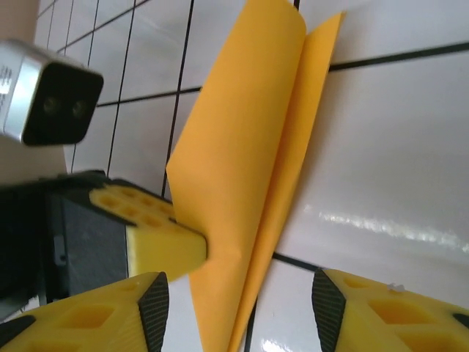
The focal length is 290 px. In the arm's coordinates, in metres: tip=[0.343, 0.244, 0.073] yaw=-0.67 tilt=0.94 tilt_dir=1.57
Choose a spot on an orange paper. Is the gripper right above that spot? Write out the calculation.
Orange paper: pixel (233, 169)
Spot straight below the gripper: (323, 270)
Offset right in the image ≈ -0.023 m
Offset up in the image ≈ 0.048 m
Image right, in the arm's axes = (cos(yaw), sin(yaw)) = (cos(-0.67), sin(-0.67)) = (0.784, -0.621)
Image up, in the arm's axes = (-sin(yaw), cos(yaw)) = (0.621, 0.784)
Move = offset right × image right + offset up × image up = -0.023 × (0.784, -0.621) + 0.048 × (0.621, 0.784) = (0.012, 0.052) m
Goal = tip + move = (0.343, 0.244) + (0.012, 0.052) = (0.355, 0.296) m
Length of the move = √(0.012² + 0.052²) = 0.053 m
Lined up (within 0.02 m)? 0.053 ≥ 0.02, so no
